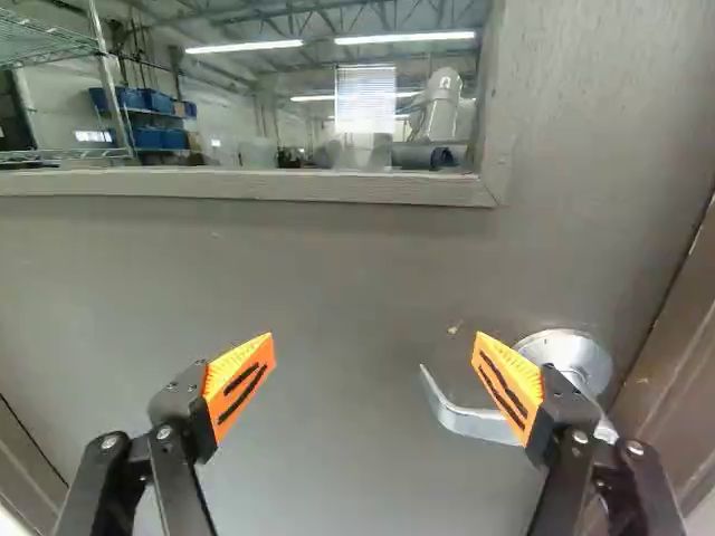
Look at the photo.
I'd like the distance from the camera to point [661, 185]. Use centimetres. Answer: About 17.9 cm from the camera.
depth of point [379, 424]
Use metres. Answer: Maybe 0.309 m.
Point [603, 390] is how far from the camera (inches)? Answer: Point [603, 390] sits about 9.0 in away.
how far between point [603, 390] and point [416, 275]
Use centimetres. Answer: The distance is about 19.3 cm.
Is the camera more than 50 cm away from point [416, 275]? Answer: no
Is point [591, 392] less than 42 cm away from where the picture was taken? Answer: yes
